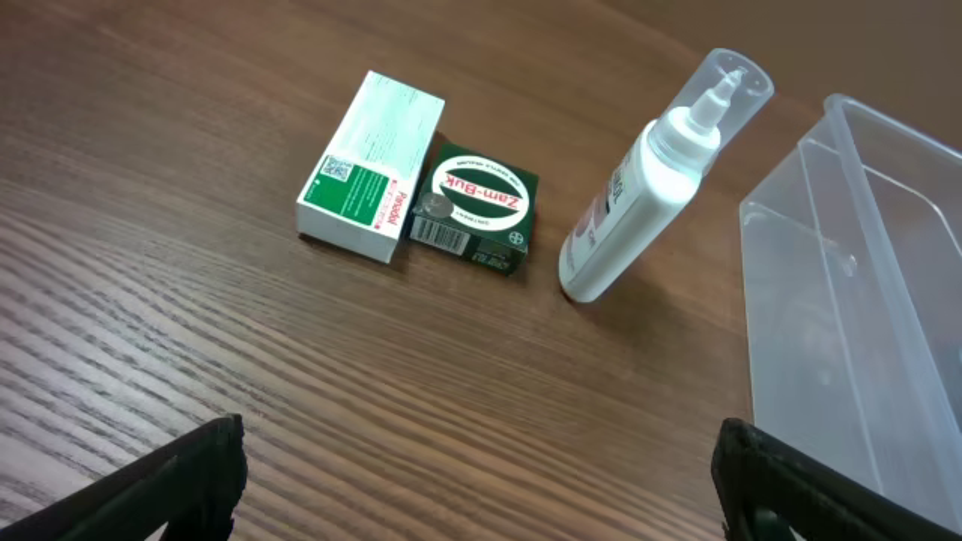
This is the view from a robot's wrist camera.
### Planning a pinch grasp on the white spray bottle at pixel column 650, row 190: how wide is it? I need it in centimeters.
3.5cm

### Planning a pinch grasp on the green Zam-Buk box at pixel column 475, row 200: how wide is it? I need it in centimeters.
6.3cm

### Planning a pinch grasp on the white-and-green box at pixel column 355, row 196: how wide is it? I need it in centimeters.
4.9cm

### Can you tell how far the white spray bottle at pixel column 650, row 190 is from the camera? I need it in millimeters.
211mm

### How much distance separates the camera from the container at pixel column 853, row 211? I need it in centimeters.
25.5cm

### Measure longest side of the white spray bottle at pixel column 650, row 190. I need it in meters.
0.139m

